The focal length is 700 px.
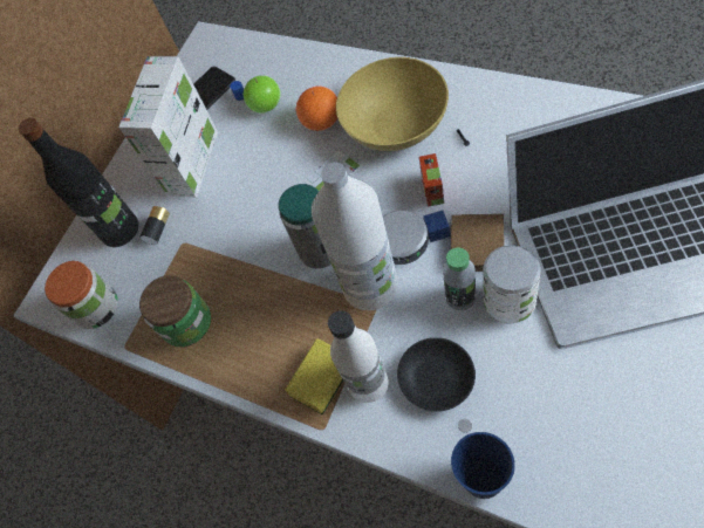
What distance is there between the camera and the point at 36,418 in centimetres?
211.8

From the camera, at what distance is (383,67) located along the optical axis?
49.10 inches

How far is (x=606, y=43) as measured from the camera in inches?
95.17

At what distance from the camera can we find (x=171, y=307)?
1040 millimetres

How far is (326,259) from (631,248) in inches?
17.69

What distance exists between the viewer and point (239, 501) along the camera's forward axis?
1.907m

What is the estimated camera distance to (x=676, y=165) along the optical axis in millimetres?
1063

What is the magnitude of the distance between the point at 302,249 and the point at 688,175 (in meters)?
0.581

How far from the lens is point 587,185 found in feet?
3.483

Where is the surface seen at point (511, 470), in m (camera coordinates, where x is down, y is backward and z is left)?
(0.248, -0.868, -0.190)

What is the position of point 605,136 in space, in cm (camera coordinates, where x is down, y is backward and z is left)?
(-17.5, -99.2, -34.3)

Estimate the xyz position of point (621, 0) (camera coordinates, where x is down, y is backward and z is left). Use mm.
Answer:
(-905, -2492, -919)

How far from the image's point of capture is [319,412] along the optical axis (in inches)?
40.31

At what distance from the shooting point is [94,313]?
43.98 inches

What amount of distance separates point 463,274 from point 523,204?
170mm

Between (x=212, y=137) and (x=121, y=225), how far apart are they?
0.242 m
